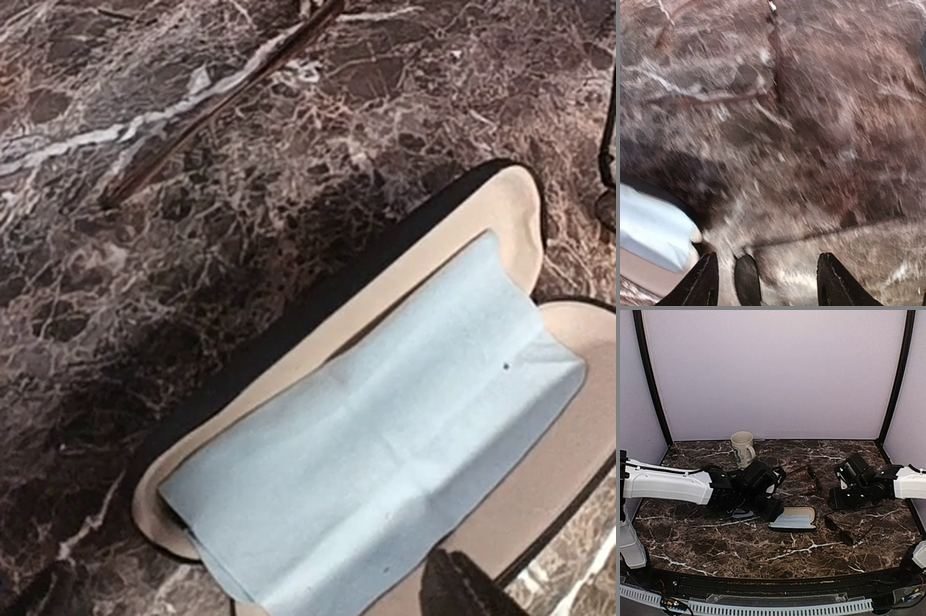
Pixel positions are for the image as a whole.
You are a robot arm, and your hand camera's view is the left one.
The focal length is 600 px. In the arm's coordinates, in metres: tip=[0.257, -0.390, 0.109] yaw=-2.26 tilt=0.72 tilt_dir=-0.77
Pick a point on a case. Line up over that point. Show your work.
Case: at (615, 373)
Spot straight below the gripper: (238, 530)
Offset right in the image ~ 0.123 m
Offset up in the image ~ 0.041 m
Image right, in the arm's axes = (cos(yaw), sin(yaw)) = (cos(-2.26), sin(-2.26)) = (-0.636, -0.772)
Image up, in the arm's axes = (-sin(yaw), cos(yaw)) = (0.772, -0.636)
Move = offset right * image right + offset up * image up = 0.123 * (-0.636, -0.772) + 0.041 * (0.772, -0.636) = (-0.047, -0.121) m
New position = tip + move = (0.257, -0.390) + (-0.047, -0.121) = (0.210, -0.511) m
Distance to move = sqrt((-0.047)**2 + (-0.121)**2) = 0.130 m
Lined up to begin with (within 0.02 m)? 0.130 >= 0.02, so no
